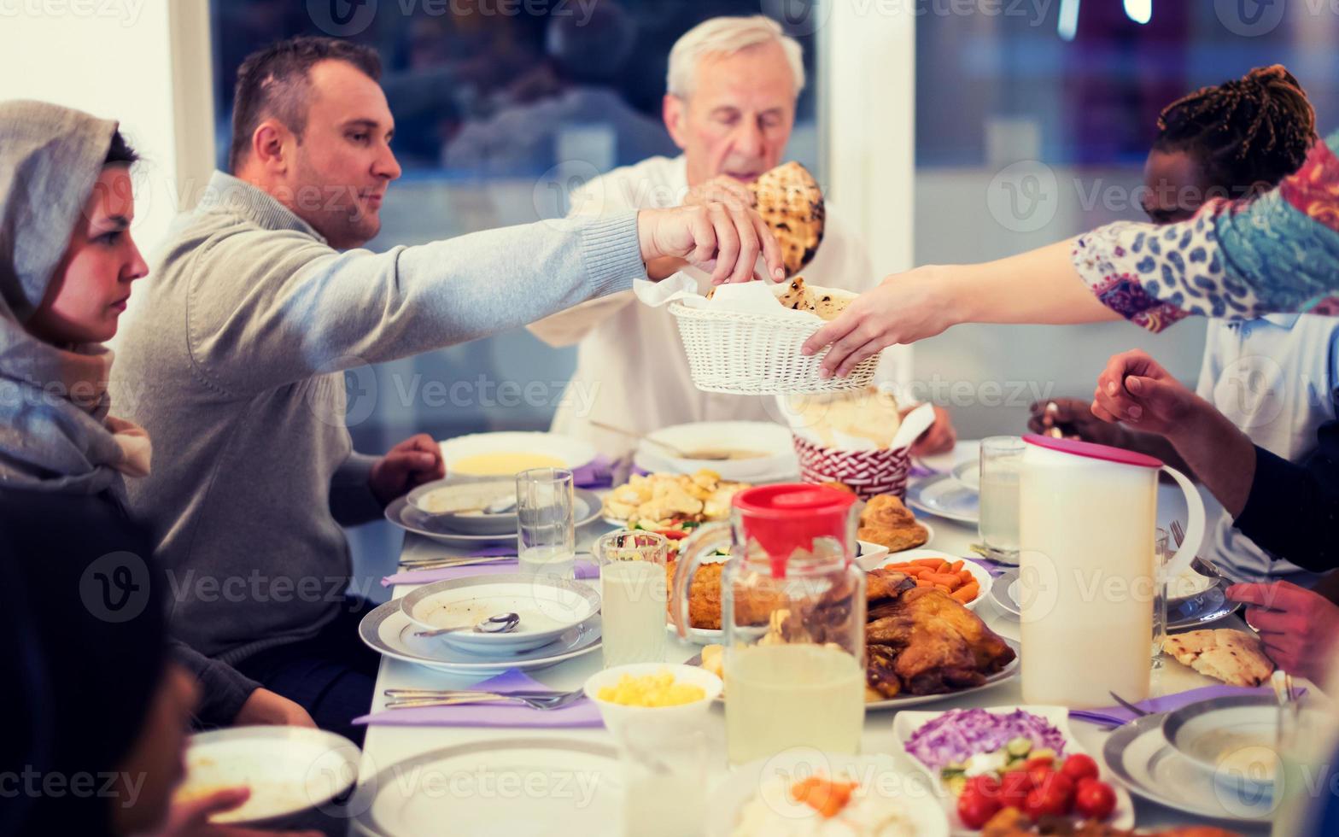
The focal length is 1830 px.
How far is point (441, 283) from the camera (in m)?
2.314
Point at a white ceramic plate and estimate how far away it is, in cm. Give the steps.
Pixel: (929, 699)
Edges: (688, 664), (1015, 676)
Size in the image = √((1015 − 688)² + (676 − 664)²) = 327 px
Actual size ≈ 33.9 cm
Distance = focal length × actual size / size in the image = 1830 × 33.9 / 327 = 189.7 cm
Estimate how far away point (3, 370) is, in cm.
193.0
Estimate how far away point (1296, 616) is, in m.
2.013
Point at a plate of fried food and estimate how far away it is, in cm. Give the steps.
Pixel: (907, 641)
Edges: (690, 615), (1016, 658)
Size in the image = √((1016 − 690)² + (658 − 615)²) = 329 px
Actual size ≈ 34.0 cm
Distance = focal length × actual size / size in the image = 1830 × 34.0 / 329 = 189.1 cm
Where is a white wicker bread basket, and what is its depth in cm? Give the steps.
Pixel: (756, 354)
Edges: (681, 335), (874, 377)
Size in the image = √((874 − 681)² + (377 − 335)²) = 198 px
Actual size ≈ 23.3 cm
Distance = focal length × actual size / size in the image = 1830 × 23.3 / 198 = 215.3 cm
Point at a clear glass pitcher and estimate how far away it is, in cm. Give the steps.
Pixel: (786, 619)
Edges: (773, 485), (797, 745)
Size in the image = √((797 − 773)² + (745 − 485)²) = 261 px
Actual size ≈ 24.5 cm
Distance = focal length × actual size / size in the image = 1830 × 24.5 / 261 = 171.8 cm
